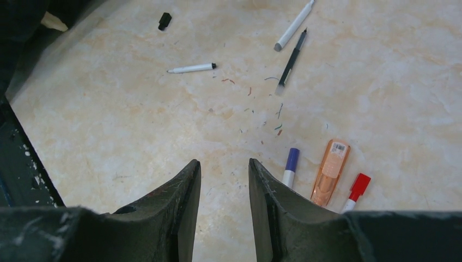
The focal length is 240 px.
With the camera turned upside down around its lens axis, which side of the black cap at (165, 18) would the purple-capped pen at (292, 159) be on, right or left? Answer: left
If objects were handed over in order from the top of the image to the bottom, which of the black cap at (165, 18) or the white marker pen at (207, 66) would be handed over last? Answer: the white marker pen
